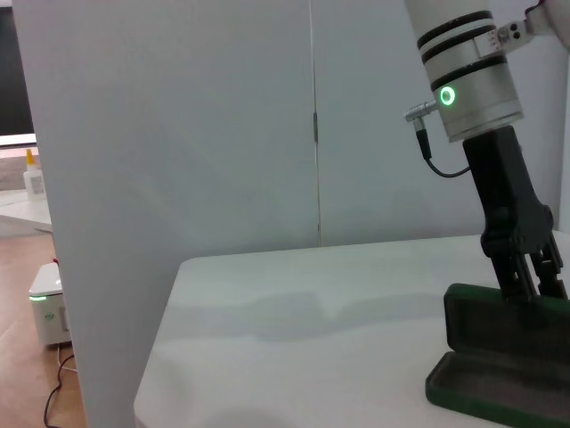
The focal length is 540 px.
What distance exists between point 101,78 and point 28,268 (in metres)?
1.90

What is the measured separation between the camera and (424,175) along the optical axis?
83.4 cm

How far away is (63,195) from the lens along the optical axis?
2.523ft

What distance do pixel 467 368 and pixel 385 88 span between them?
45.2cm

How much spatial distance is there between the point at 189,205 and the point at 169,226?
1.72 inches

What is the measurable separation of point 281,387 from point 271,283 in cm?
22.7

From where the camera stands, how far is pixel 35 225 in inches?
42.20

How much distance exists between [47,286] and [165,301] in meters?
1.03

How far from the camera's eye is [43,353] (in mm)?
1662

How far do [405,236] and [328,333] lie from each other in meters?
0.35

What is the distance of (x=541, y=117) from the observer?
83.1cm

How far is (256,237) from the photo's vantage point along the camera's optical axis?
32.34 inches

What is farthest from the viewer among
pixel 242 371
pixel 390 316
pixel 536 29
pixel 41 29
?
pixel 41 29

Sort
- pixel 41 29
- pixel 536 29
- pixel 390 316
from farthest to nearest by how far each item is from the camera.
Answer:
pixel 41 29
pixel 390 316
pixel 536 29

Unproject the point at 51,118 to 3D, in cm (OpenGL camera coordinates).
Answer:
(-32.5, 13.2, -73.8)

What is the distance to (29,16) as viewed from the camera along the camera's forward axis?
69.8 cm

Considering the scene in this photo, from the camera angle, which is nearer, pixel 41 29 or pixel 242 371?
pixel 242 371

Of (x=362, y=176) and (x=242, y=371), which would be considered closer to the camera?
(x=242, y=371)

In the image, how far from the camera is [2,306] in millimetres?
2000

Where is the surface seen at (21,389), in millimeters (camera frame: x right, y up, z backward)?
(-733, -473, -1483)

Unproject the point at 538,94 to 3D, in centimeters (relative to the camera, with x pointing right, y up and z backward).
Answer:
(37.2, 18.1, -81.9)

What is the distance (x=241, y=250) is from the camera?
822 mm

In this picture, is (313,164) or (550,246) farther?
(313,164)
